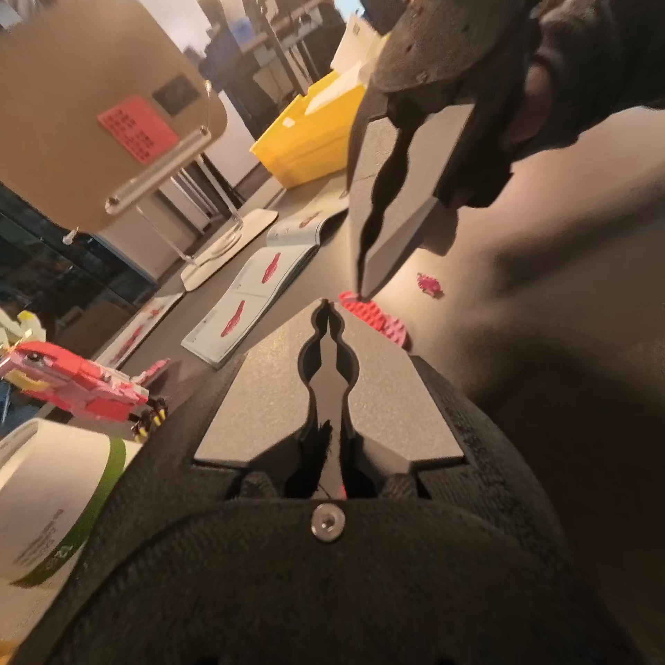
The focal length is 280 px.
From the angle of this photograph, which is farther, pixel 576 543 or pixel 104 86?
pixel 104 86

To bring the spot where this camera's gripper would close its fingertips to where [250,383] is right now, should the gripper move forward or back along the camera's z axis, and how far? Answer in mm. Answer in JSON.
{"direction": "back", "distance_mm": 67}

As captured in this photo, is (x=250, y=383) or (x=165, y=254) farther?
(x=165, y=254)

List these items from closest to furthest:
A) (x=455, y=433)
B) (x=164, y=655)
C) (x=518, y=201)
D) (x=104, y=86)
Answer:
(x=164, y=655) < (x=455, y=433) < (x=518, y=201) < (x=104, y=86)

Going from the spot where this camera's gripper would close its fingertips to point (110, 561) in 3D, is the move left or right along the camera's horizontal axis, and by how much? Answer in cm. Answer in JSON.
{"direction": "left", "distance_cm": 3.9}

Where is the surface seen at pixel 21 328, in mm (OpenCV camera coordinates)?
(-268, -3, 241)

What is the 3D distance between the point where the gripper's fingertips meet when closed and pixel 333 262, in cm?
18.2

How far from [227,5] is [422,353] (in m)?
2.541

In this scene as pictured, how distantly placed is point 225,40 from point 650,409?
8.638 ft

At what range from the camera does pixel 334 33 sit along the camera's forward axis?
96.78 inches

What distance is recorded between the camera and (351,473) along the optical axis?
15.8 cm

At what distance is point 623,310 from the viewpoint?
0.144 meters

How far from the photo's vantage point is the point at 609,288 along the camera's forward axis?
0.153 metres

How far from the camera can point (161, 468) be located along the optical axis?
0.062 metres

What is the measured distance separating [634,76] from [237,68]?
8.256 ft

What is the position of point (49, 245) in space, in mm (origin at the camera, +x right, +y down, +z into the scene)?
(-3384, -1045, 3334)

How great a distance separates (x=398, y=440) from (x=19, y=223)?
4892mm

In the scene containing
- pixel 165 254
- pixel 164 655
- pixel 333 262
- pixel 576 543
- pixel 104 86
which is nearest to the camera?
pixel 164 655

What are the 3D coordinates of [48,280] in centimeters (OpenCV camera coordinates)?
(-343.3, -63.5, 337.5)

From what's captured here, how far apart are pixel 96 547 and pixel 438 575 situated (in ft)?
0.195

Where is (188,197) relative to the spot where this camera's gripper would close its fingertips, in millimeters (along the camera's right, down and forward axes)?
(-2003, -1862, 3731)

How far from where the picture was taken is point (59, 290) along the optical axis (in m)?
3.439

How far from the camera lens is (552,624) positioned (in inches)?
1.56

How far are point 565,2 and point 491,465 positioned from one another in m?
0.251

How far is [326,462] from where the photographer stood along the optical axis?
17.2 cm

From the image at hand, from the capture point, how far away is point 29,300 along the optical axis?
10.878 ft

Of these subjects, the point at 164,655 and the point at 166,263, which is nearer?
the point at 164,655
